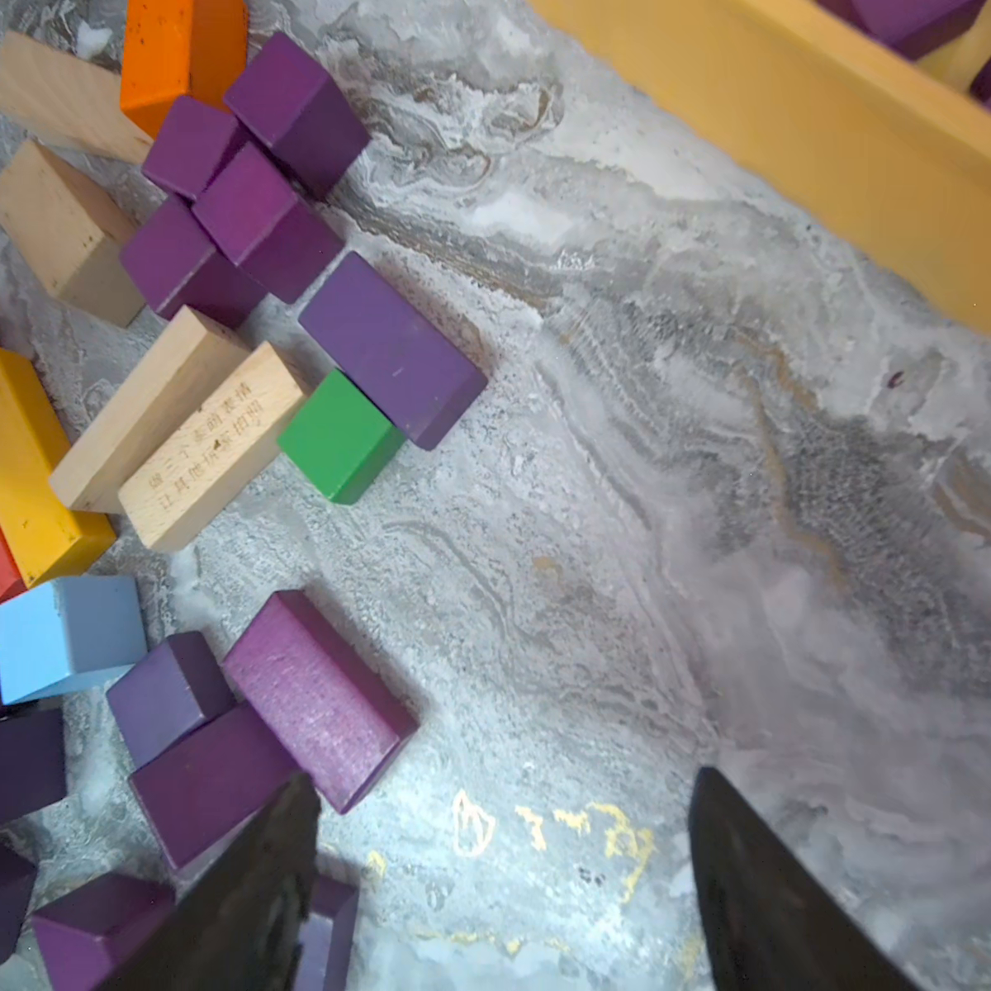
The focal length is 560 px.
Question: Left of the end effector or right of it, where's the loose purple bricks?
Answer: Left

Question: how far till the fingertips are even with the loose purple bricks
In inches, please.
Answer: 5.3 in

